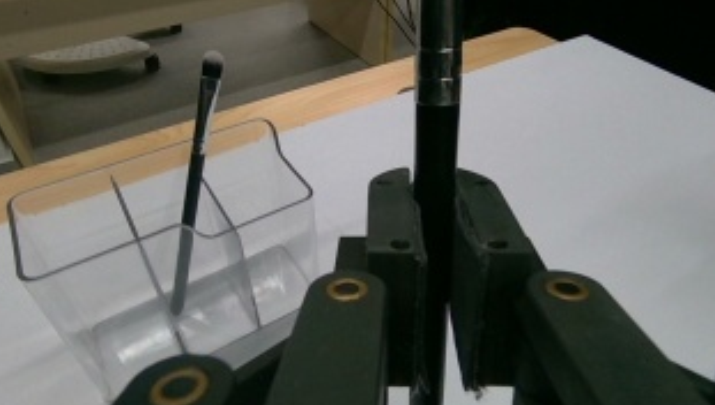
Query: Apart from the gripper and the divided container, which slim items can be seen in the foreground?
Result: A small brush and a black rod with a shiny band
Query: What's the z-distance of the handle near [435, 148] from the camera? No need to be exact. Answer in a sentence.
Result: Measured from the camera, the handle near [435, 148] is 9 cm away.
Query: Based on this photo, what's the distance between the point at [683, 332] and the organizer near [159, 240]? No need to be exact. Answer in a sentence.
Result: A string stretched from the point at [683, 332] to the organizer near [159, 240] would measure 30 cm.
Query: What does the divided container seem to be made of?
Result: It seems to be made of clear plastic.
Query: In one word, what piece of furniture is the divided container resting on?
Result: Table
